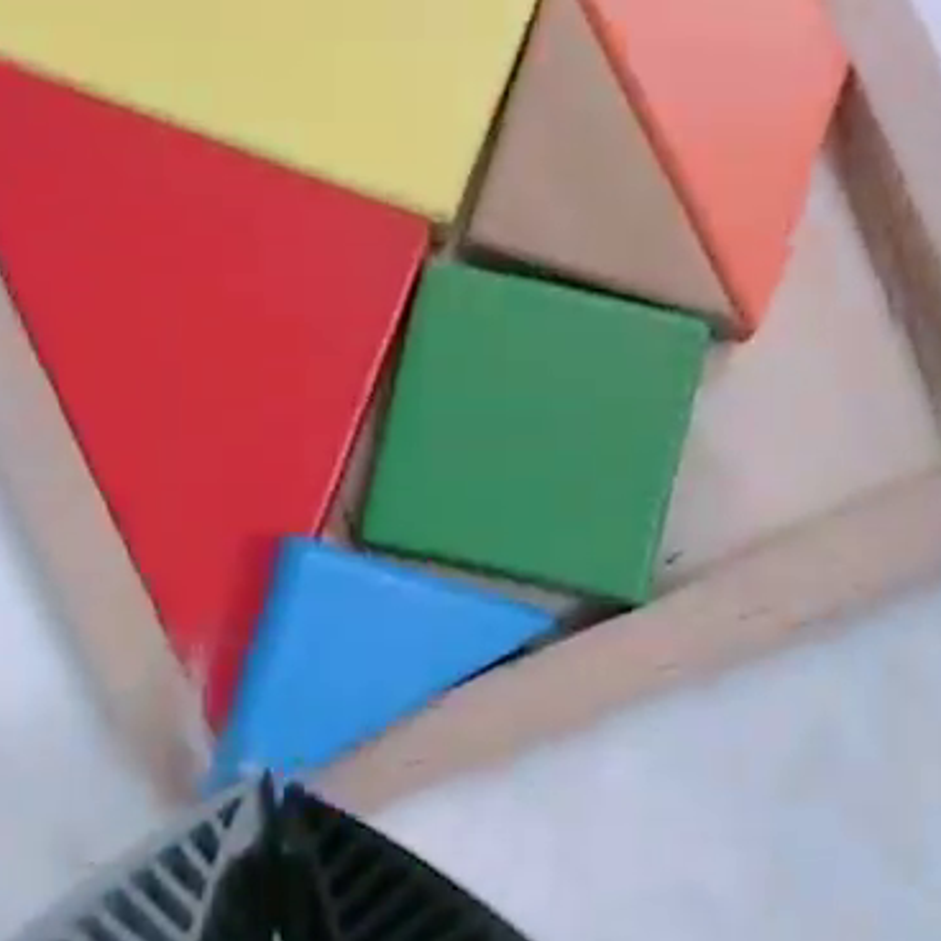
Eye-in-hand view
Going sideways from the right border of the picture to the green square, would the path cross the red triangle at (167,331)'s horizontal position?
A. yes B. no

B.

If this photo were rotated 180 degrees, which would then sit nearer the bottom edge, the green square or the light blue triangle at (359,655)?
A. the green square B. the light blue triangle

A.

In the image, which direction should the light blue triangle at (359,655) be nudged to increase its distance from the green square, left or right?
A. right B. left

B.

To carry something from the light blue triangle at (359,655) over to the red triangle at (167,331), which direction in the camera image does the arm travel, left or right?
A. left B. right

A.

